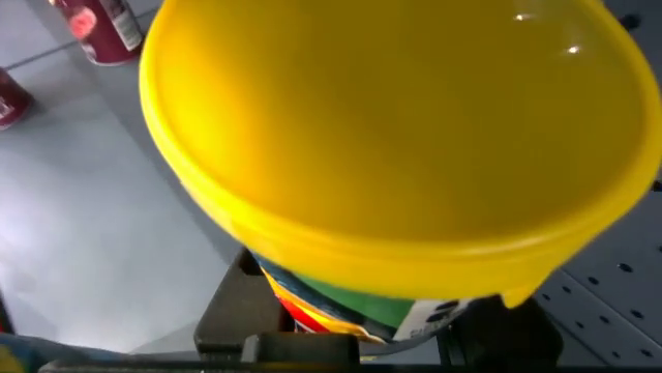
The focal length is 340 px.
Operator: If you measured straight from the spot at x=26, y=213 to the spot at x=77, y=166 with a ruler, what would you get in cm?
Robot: 5.3
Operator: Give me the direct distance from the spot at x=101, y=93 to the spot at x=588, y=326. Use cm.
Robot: 47.2
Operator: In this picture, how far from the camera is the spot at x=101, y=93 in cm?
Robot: 36.0
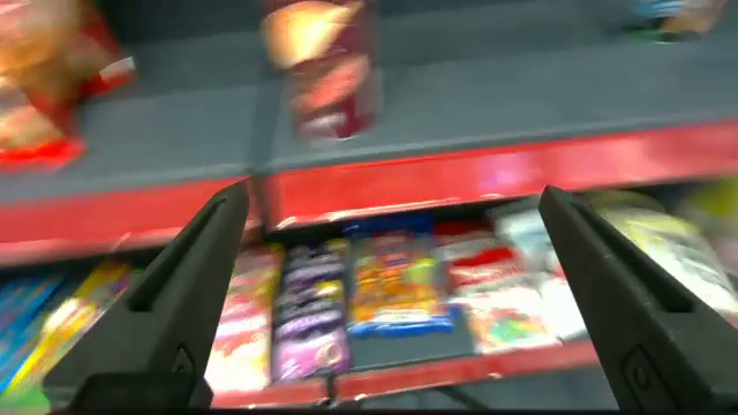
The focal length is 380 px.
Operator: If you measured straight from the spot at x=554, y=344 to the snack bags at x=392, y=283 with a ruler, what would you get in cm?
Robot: 27.2
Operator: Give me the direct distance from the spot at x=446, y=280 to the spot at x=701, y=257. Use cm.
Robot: 45.8
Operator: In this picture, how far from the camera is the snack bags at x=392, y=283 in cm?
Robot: 64.0
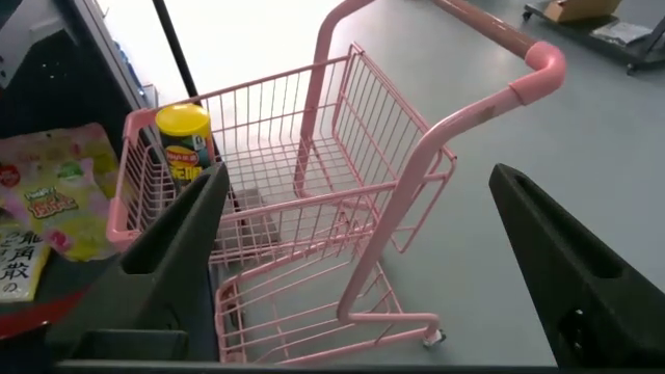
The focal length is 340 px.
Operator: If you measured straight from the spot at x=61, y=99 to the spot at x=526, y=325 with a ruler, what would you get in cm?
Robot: 135.3
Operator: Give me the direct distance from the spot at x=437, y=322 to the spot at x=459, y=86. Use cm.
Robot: 162.5
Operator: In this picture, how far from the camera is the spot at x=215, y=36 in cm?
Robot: 260.0
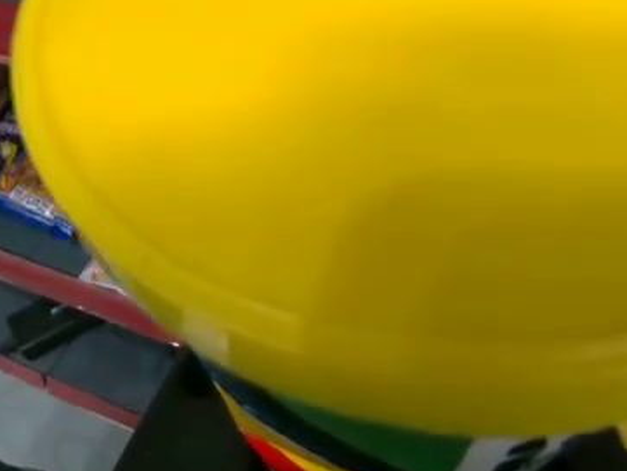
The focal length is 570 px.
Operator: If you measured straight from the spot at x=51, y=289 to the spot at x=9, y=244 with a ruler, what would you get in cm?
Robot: 8.5
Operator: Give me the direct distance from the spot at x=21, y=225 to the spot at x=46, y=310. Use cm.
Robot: 40.7
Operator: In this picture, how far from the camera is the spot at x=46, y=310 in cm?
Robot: 115.1
